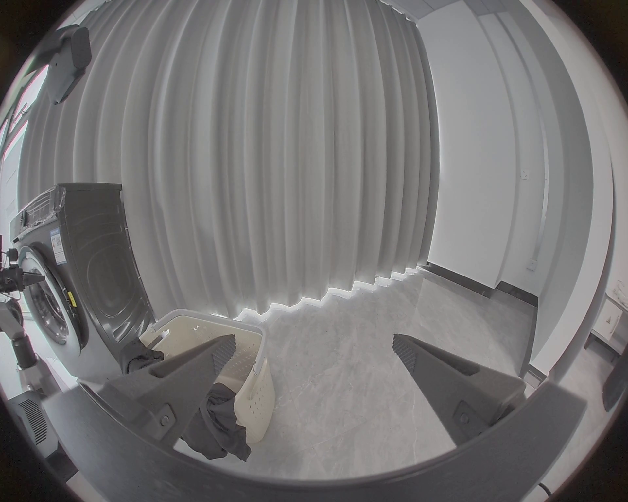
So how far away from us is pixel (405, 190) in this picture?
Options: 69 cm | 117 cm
117 cm
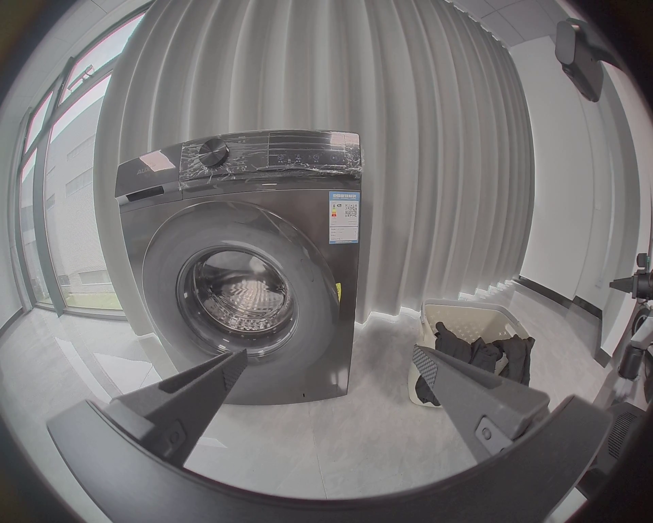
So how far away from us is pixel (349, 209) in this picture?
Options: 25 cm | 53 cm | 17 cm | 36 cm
36 cm
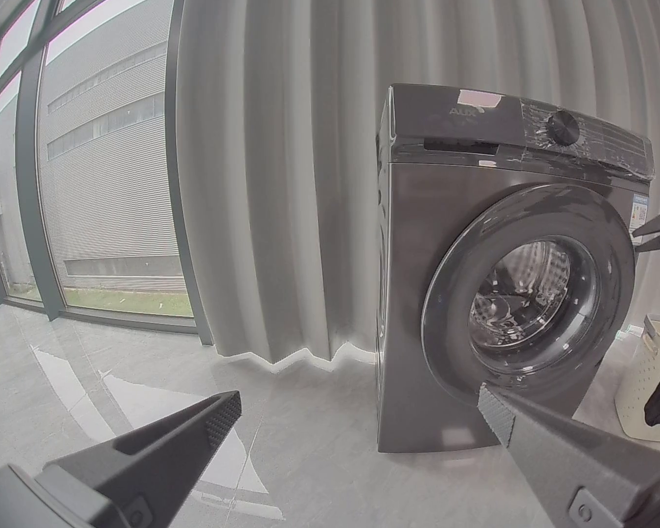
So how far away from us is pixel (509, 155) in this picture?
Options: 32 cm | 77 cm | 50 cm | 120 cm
32 cm
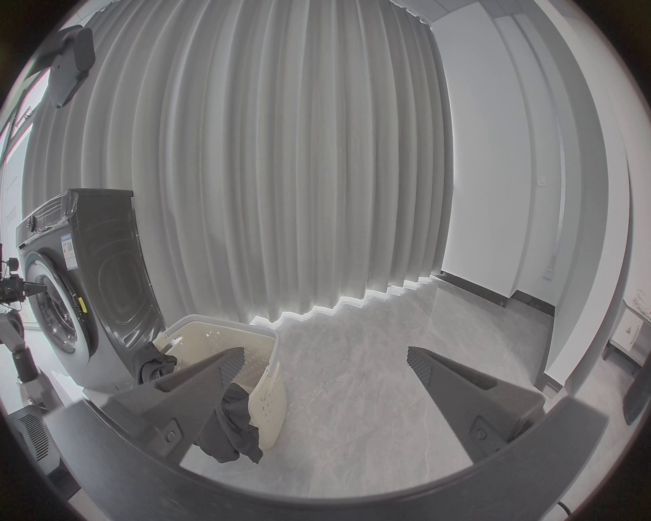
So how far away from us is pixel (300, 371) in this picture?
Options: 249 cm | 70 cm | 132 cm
70 cm
